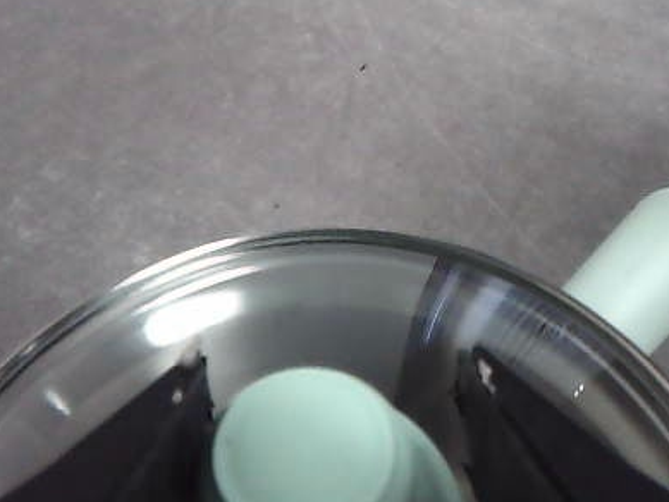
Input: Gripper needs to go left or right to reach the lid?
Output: right
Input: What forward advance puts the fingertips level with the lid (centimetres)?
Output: around 6.0 centimetres
